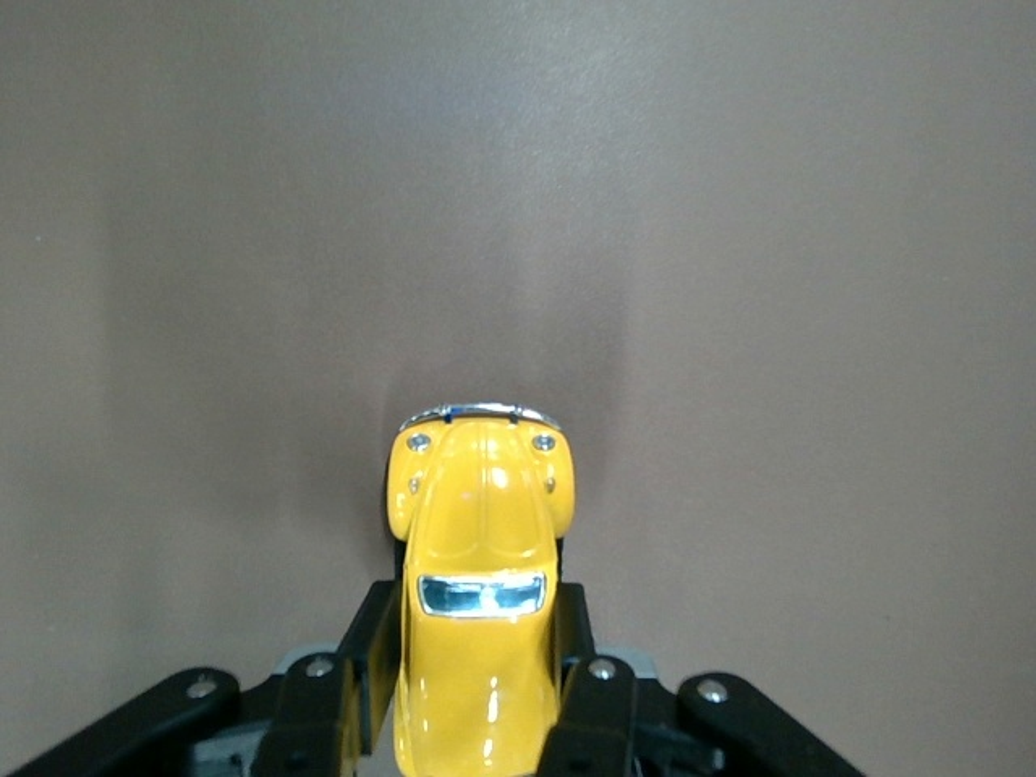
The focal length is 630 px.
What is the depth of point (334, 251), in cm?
16.5
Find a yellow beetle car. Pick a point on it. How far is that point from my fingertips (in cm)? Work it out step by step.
Where the fingertips would meet: pixel (480, 619), depth ≈ 16.4 cm
Yellow beetle car: pixel (479, 481), depth ≈ 14.6 cm
Ahead = object depth - fingertip depth = 14.6 - 16.4 = -1.8 cm
Right of the fingertips ≈ 0.1 cm
Down from the fingertips ≈ -3.9 cm
Total distance = √(ahead² + right² + down²) = √((-1.8)² + 0.1² + (-3.9)²) = 4.3 cm
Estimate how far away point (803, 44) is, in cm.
17.3
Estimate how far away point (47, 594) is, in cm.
16.4
